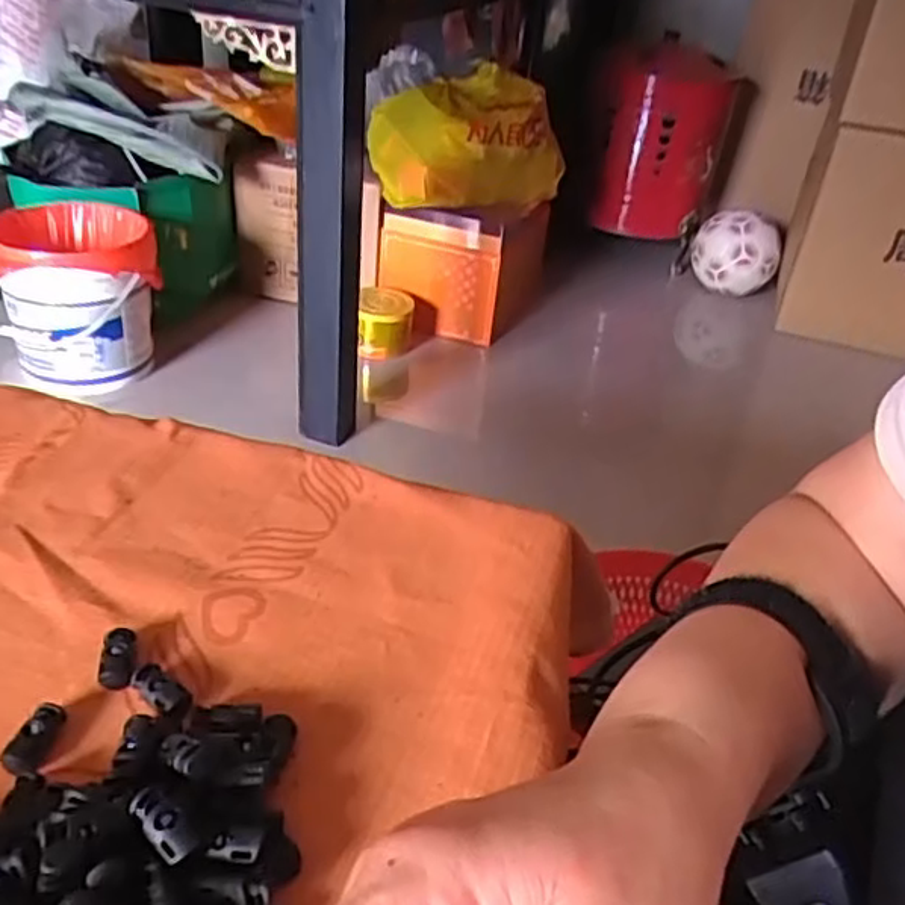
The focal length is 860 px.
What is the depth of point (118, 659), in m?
0.363
